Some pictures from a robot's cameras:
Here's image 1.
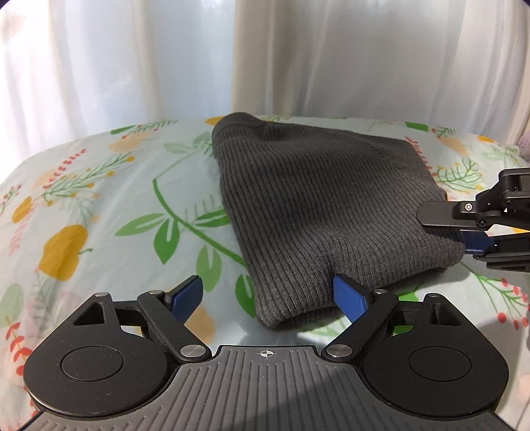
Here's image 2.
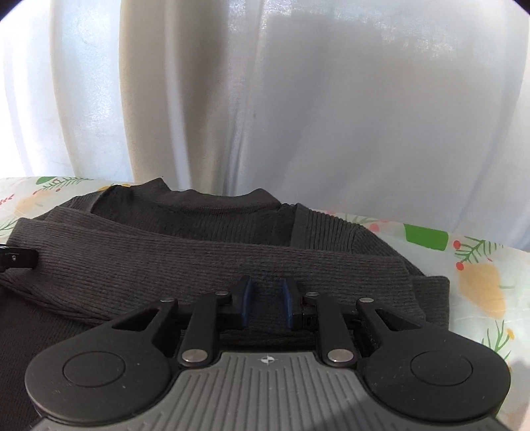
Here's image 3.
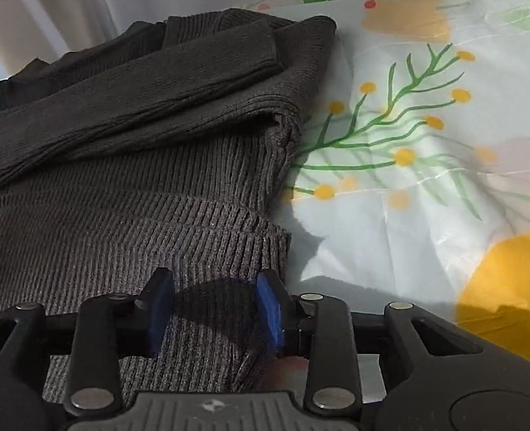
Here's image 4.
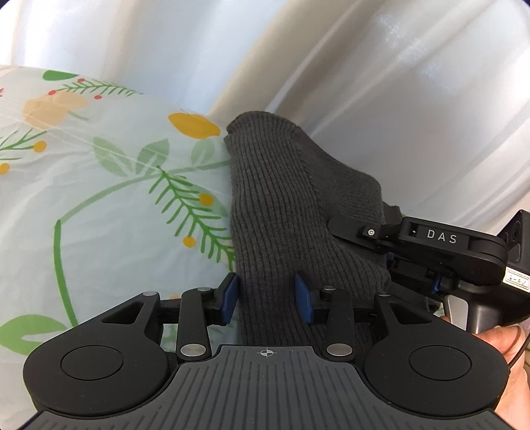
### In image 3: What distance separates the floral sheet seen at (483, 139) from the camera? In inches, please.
7.5

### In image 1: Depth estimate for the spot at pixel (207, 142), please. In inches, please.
14.0

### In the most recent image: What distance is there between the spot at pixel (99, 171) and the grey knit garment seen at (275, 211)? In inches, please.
5.9

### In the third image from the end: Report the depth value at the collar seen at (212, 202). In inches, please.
9.8

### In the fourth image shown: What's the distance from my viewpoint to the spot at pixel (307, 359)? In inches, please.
2.3

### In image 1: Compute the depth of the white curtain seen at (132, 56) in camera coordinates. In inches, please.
13.9

